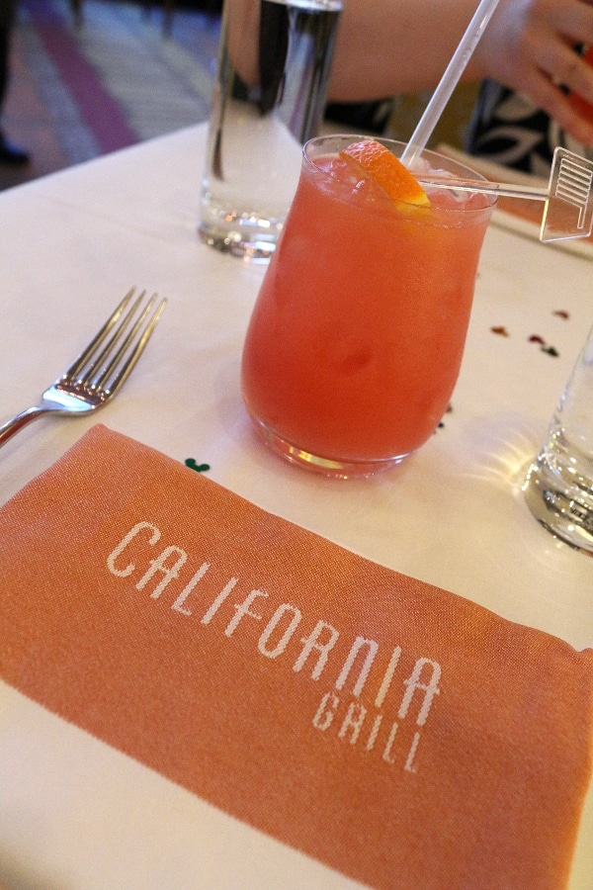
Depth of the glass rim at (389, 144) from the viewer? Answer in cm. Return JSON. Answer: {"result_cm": 36.9}
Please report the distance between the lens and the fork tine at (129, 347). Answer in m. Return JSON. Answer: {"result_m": 0.413}
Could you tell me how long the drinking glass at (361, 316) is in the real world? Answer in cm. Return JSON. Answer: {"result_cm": 11.0}
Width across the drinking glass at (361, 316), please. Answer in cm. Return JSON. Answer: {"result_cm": 6.8}
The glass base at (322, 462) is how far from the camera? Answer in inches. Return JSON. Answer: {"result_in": 14.6}
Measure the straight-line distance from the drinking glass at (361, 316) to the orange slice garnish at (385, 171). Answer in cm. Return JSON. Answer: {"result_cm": 4.6}
